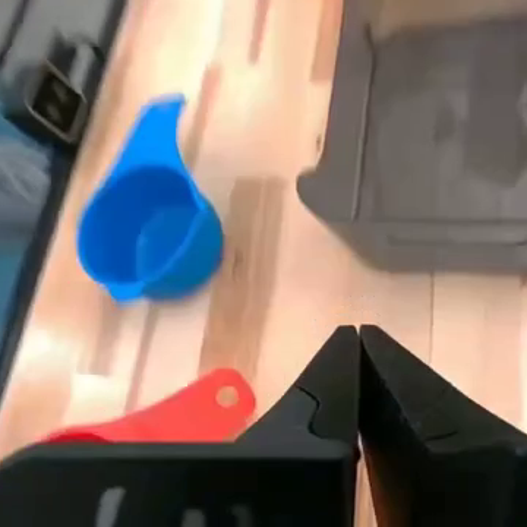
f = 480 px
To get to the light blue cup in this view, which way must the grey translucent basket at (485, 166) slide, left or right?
Left
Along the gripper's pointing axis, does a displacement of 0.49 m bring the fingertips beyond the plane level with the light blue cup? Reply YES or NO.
YES
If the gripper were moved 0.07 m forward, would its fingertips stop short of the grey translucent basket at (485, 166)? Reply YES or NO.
YES
